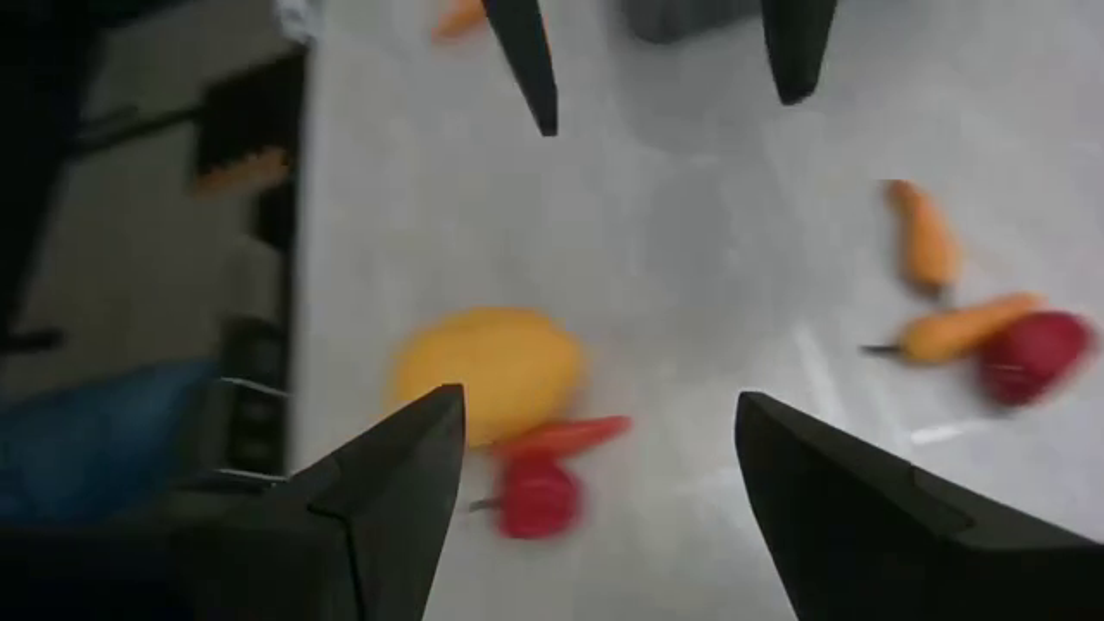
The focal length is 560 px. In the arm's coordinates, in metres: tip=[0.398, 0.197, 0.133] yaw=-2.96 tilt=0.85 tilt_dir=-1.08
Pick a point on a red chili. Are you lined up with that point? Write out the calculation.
Red chili: at (561, 439)
Spot straight below the gripper: (692, 493)
Error right in the image ≈ -0.049 m
Error up in the image ≈ 0.022 m
Image right, in the arm's axes = (cos(yaw), sin(yaw)) = (cos(-2.96), sin(-2.96)) = (-0.984, -0.181)
Image up, in the arm's axes = (-sin(yaw), cos(yaw)) = (0.181, -0.984)
Move = error right × image right + error up × image up = -0.049 × (-0.984, -0.181) + 0.022 × (0.181, -0.984) = (0.052, -0.013) m
New position = tip + move = (0.398, 0.197) + (0.052, -0.013) = (0.450, 0.184) m
Distance to move = √(0.052² + (-0.013)²) = 0.054 m
Lined up (within 0.02 m)? 0.054 ≥ 0.02, so no
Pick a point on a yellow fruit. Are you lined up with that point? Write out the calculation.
Yellow fruit: at (501, 351)
Spot straight below the gripper: (692, 493)
Error right in the image ≈ -0.058 m
Error up in the image ≈ 0.046 m
Image right, in the arm's axes = (cos(yaw), sin(yaw)) = (cos(-2.96), sin(-2.96)) = (-0.984, -0.181)
Image up, in the arm's axes = (-sin(yaw), cos(yaw)) = (0.181, -0.984)
Move = error right × image right + error up × image up = -0.058 × (-0.984, -0.181) + 0.046 × (0.181, -0.984) = (0.065, -0.035) m
New position = tip + move = (0.398, 0.197) + (0.065, -0.035) = (0.463, 0.162) m
Distance to move = √(0.065² + (-0.035)²) = 0.074 m
Lined up (within 0.02 m)? 0.074 ≥ 0.02, so no
